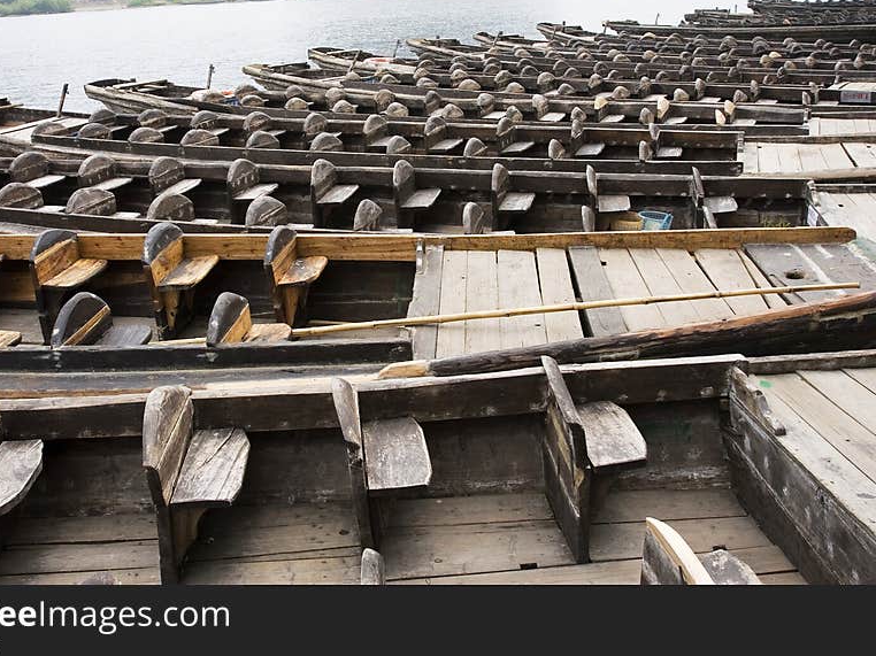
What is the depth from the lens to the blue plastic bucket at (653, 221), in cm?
726.2
